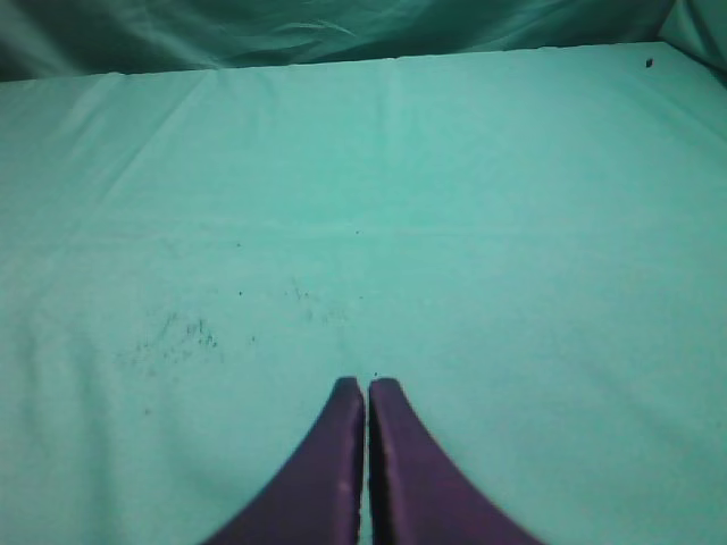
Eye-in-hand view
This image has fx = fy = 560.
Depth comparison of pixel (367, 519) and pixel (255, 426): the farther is pixel (255, 426).
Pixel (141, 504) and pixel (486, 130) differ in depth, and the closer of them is pixel (141, 504).
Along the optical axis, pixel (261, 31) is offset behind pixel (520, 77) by 124 mm.
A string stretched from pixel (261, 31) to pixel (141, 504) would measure 586 mm.
